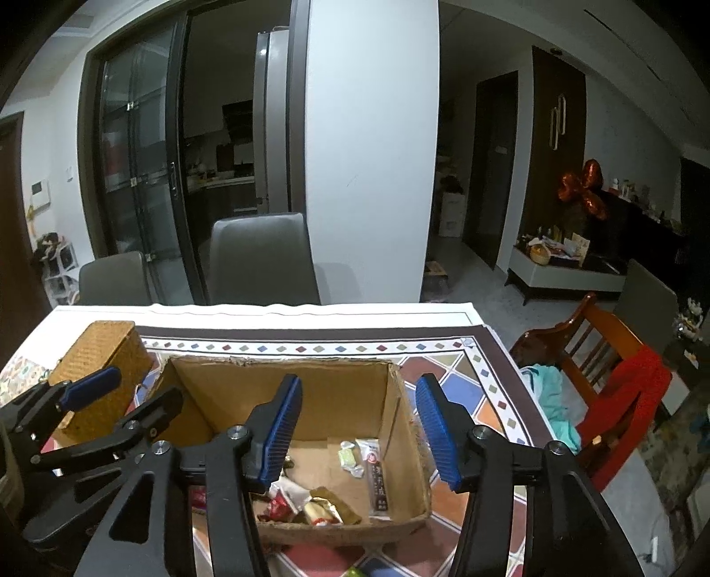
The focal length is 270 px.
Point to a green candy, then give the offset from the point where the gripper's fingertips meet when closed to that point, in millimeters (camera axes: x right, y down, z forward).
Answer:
(349,457), offset (-13, 139, 153)

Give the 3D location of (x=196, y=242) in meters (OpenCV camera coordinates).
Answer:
(-1.008, -0.395, 1.456)

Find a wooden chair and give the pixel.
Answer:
(608,369)

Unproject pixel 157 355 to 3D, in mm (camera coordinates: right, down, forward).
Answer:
(-405, 100, 436)

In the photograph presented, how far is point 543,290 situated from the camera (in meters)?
2.025

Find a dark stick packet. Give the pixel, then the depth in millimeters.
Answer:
(380, 482), 258 millimeters

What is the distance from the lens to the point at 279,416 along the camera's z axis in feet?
0.290

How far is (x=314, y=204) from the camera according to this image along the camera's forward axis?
120.0 cm

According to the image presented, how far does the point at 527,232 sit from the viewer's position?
2.041 metres

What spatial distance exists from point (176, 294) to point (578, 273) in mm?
3180

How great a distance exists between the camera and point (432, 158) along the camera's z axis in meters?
1.101

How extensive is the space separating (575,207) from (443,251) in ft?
5.122

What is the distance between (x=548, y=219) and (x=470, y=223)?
1249mm

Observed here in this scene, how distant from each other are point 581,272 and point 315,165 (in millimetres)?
2305

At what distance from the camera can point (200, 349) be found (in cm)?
46.4

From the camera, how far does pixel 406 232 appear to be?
130.2 centimetres

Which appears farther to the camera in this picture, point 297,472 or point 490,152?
point 490,152

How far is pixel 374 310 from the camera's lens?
0.593 metres

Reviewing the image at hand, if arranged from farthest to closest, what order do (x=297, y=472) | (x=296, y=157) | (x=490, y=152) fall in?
(x=490, y=152), (x=296, y=157), (x=297, y=472)

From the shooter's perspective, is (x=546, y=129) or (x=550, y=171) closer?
(x=546, y=129)
